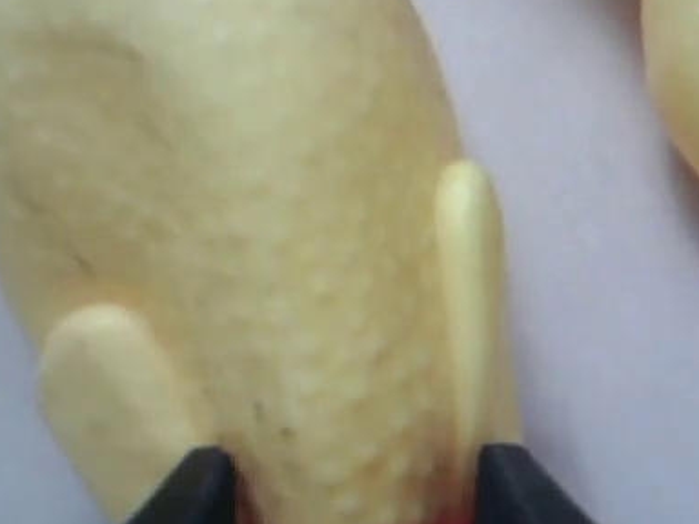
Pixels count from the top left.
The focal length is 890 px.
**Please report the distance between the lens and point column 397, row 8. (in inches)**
Somewhere near 4.8 inches.

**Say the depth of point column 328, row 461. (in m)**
About 0.108 metres from the camera.

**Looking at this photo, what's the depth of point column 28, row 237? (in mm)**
Estimated at 124 millimetres.

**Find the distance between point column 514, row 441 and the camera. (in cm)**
Its depth is about 13.3 centimetres.

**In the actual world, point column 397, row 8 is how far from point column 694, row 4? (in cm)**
Approximately 6.4 centimetres.

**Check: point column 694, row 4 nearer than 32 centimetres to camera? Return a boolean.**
true

